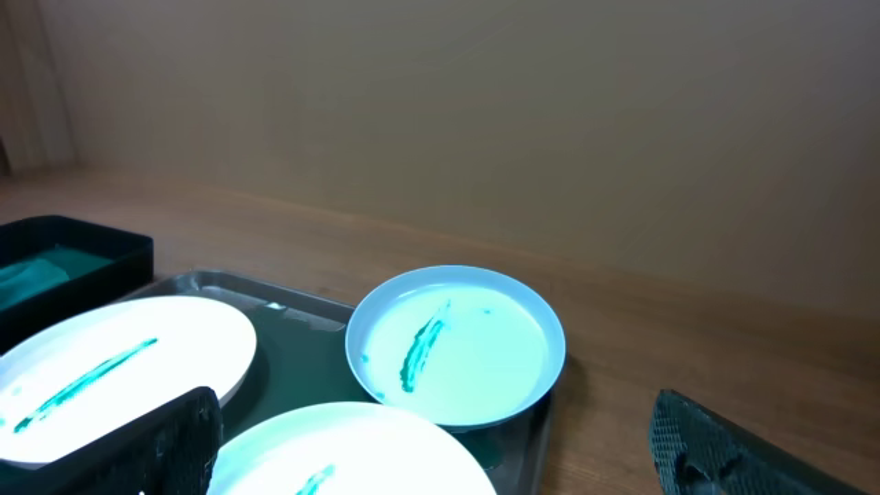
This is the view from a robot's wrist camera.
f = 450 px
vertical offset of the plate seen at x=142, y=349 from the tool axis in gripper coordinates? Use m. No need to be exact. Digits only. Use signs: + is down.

+0.17

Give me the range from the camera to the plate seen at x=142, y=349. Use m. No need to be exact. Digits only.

0.38

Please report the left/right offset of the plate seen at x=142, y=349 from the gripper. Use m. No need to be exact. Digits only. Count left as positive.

+0.25

